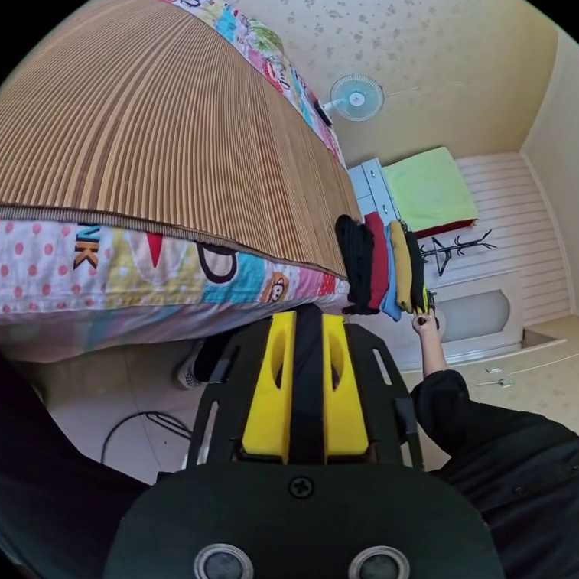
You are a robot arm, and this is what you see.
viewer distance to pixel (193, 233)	25 cm.
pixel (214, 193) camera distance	28 cm.
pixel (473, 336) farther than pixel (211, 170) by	149 cm.
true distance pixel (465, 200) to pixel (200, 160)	256 cm.
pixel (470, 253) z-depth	186 cm.
